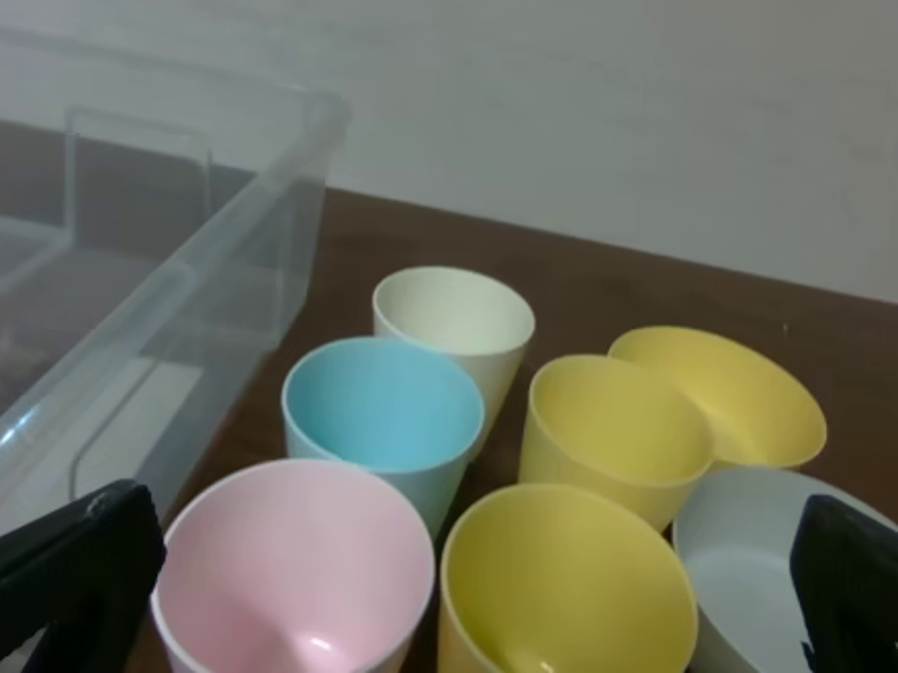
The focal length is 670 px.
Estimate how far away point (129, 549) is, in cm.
9.0
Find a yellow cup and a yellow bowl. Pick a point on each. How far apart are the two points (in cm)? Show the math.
Yellow cup: at (761, 408), depth ~ 39.5 cm
Yellow bowl: at (616, 436), depth ~ 31.2 cm
Gap in the image plane ~ 10.6 cm
Depth gap = 39.5 - 31.2 = 8.3 cm
Straight-line distance = sqrt(gap in the image plane**2 + depth gap**2) = sqrt(10.6**2 + 8.3**2) = 13.5 cm
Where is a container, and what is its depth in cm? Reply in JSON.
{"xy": [70, 185], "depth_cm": 43.6}
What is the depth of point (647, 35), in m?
0.524
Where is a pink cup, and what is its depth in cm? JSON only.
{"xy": [297, 577], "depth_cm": 23.6}
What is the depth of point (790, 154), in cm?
55.6
